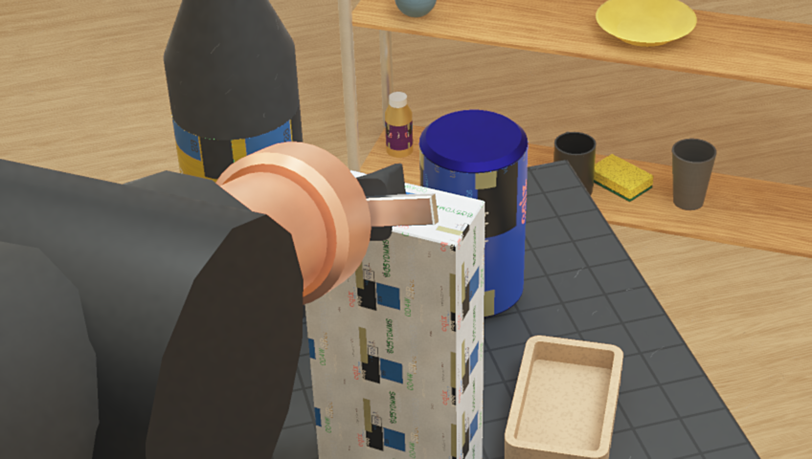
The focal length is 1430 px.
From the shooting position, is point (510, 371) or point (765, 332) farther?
point (765, 332)

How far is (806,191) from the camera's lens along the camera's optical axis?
7.672 ft

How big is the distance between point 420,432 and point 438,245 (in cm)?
13.0

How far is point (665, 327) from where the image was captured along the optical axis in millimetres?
903

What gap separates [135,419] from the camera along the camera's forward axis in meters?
0.38

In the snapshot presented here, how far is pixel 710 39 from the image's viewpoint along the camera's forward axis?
2.15 m

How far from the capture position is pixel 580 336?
0.90 metres

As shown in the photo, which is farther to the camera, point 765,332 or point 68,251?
point 765,332

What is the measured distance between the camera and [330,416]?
0.78 meters

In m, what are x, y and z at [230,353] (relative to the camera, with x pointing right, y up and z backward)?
(-0.052, -0.037, -0.421)

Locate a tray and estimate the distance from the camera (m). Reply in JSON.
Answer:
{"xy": [564, 401], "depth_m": 0.848}

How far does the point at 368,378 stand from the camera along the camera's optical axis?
0.74 meters

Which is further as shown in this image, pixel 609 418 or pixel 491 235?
pixel 491 235

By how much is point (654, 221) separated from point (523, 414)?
1.49 meters

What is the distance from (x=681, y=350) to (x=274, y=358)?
48.1 cm

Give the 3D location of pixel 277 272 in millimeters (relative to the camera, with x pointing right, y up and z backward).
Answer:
(-40, -13, -444)

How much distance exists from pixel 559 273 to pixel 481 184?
0.13m

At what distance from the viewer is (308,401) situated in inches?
33.79
